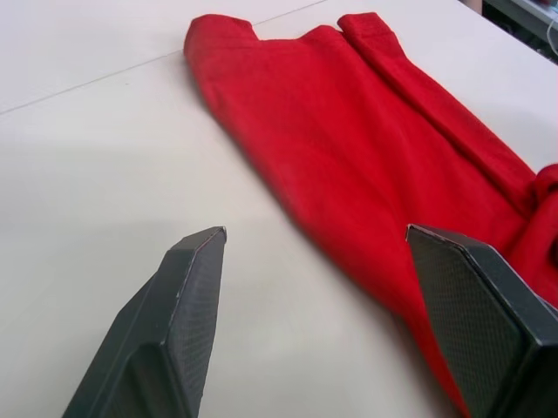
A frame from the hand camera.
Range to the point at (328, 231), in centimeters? 16.2 cm.
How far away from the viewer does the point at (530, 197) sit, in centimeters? 22.5 cm.
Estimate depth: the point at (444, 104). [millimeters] 265 mm.
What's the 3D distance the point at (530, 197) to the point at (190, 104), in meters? 0.225 m.
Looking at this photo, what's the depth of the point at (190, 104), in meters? 0.195 m.
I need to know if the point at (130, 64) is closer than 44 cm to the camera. Yep.
